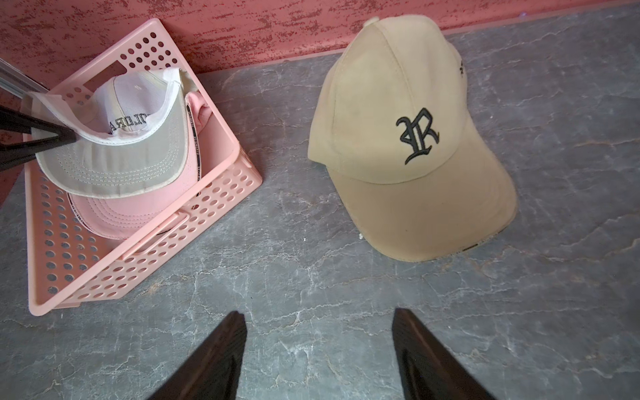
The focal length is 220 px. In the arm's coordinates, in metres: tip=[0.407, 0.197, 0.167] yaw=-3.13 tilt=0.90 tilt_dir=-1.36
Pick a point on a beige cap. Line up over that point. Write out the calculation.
Beige cap: at (381, 86)
Spot straight below the gripper: (352, 311)
Error right in the image ~ 0.046 m
Error up in the image ~ 0.179 m
Image right, in the arm's axes = (cos(yaw), sin(yaw)) = (cos(-3.13), sin(-3.13)) = (-1.000, -0.012)
Image up, in the arm's axes = (-sin(yaw), cos(yaw)) = (0.012, -1.000)
Move = error right * image right + error up * image up = 0.046 * (-1.000, -0.012) + 0.179 * (0.012, -1.000) = (-0.044, -0.180) m
New position = tip + move = (0.407, 0.197) + (-0.044, -0.180) = (0.363, 0.017) m
Length of the move = sqrt((-0.044)**2 + (-0.180)**2) = 0.185 m
Lined up already (within 0.02 m)? 0.185 >= 0.02, so no
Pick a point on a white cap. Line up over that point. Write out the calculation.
White cap: at (121, 163)
Spot straight below the gripper: (352, 311)
Error right in the image ~ -0.306 m
Error up in the image ~ 0.172 m
Image right, in the arm's axes = (cos(yaw), sin(yaw)) = (cos(-3.13), sin(-3.13)) = (-1.000, -0.012)
Image up, in the arm's axes = (-sin(yaw), cos(yaw)) = (0.012, -1.000)
Move = error right * image right + error up * image up = -0.306 * (-1.000, -0.012) + 0.172 * (0.012, -1.000) = (0.308, -0.168) m
New position = tip + move = (0.407, 0.197) + (0.308, -0.168) = (0.715, 0.029) m
Length of the move = sqrt(0.308**2 + (-0.168)**2) = 0.351 m
Lined up already (within 0.02 m)? 0.351 >= 0.02, so no
